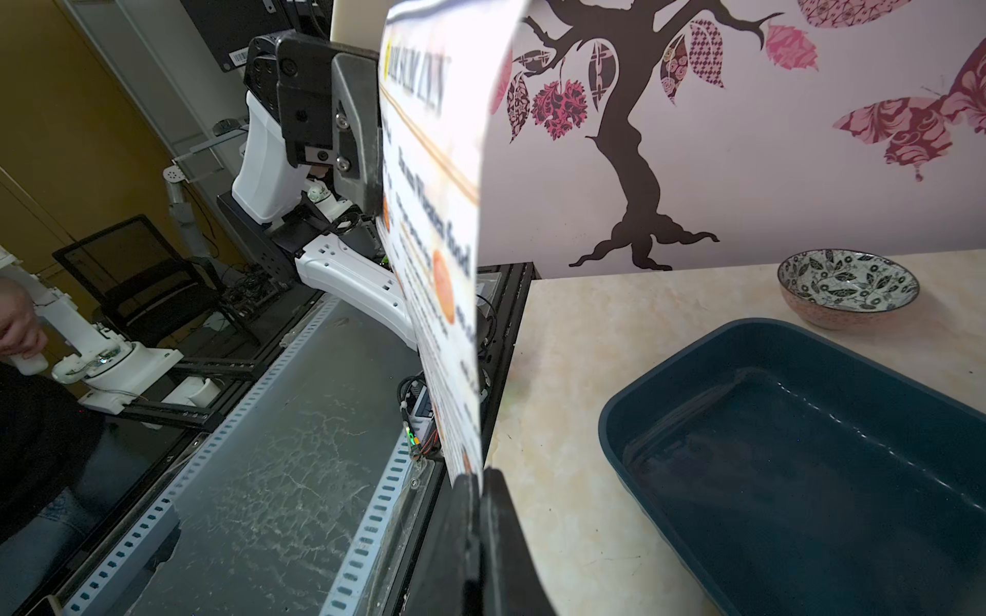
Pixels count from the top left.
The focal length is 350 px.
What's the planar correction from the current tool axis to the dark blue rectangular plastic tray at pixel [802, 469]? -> 29.9 centimeters to the right / 19.0 centimeters down.
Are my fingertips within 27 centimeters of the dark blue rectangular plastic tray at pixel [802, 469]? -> No.
